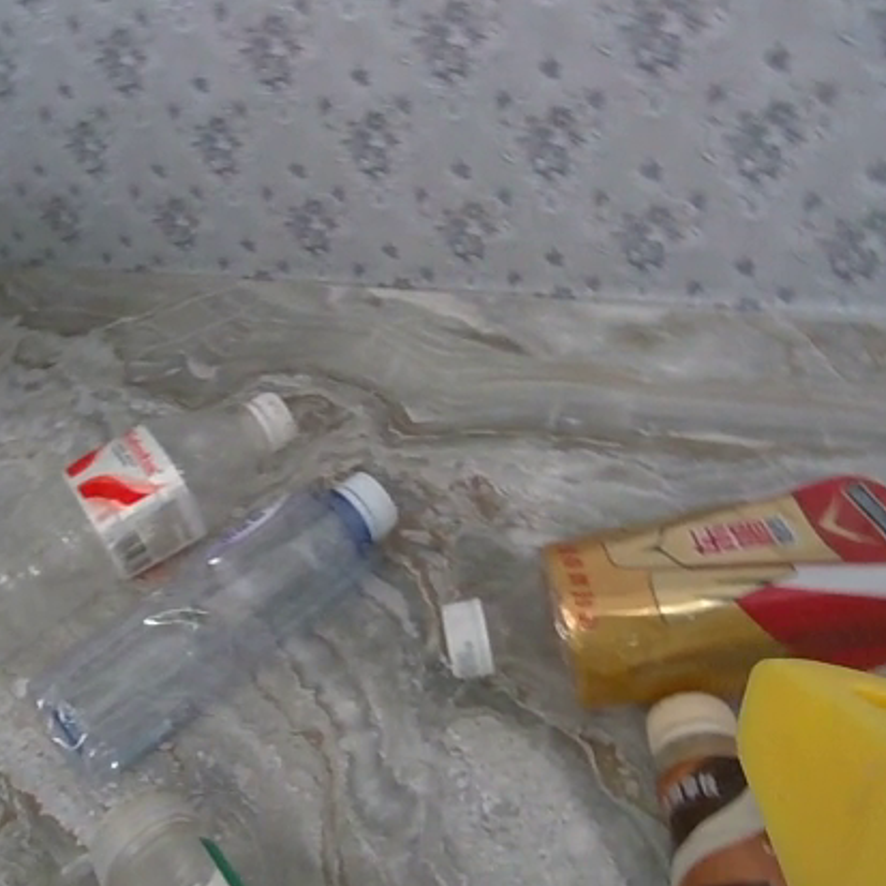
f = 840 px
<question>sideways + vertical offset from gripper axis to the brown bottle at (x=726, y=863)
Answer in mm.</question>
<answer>Right: 124 millimetres and down: 167 millimetres.</answer>
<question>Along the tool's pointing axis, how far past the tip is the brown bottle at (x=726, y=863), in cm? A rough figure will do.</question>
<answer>Around 10 centimetres.</answer>
